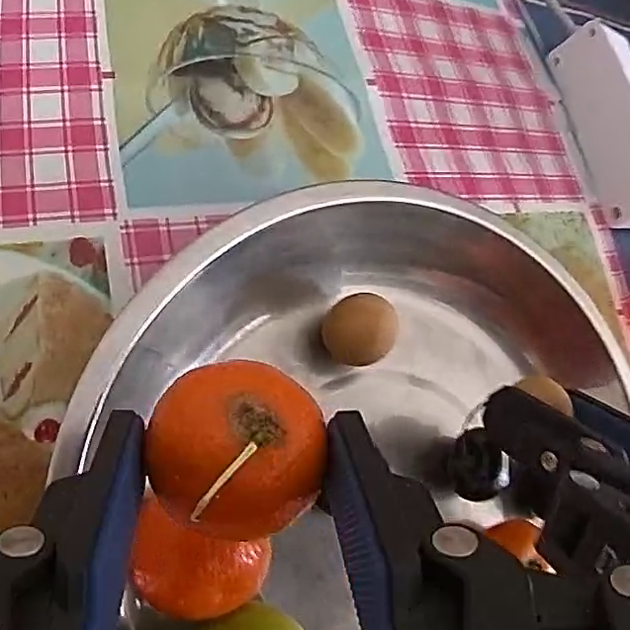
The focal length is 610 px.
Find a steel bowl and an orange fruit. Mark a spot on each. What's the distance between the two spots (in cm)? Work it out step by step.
Steel bowl: at (488, 310), depth ≈ 22.8 cm
Orange fruit: at (224, 407), depth ≈ 11.2 cm
Offset in the image plane ≈ 10.5 cm
Depth offset = 22.8 - 11.2 = 11.6 cm
Distance = √(offset in the image plane² + depth offset²) = √(10.5² + 11.6²) = 15.6 cm
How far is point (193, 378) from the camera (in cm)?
11.8
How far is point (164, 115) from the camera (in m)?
0.225
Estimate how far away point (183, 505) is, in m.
0.108
